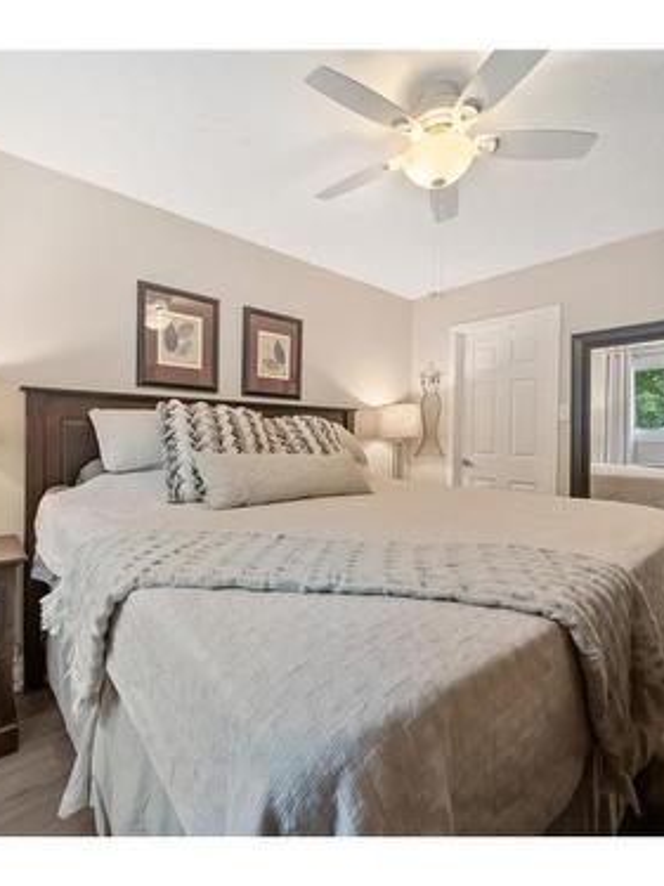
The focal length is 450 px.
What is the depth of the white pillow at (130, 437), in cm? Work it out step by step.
Endpoints: (95, 438), (163, 438)
True span ≈ 30.0 cm
Span in pixels = 163 - 95 = 68 px
Depth = focal length * true span / span in pixels = 450 * 30.0 / 68 = 198.5 cm
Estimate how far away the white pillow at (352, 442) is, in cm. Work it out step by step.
Endpoints: (333, 422), (366, 467)
True span ≈ 33.2 cm
Span in pixels = sqrt((366 - 333)^2 + (467 - 422)^2) = 56 px
Depth = focal length * true span / span in pixels = 450 * 33.2 / 56 = 266.8 cm
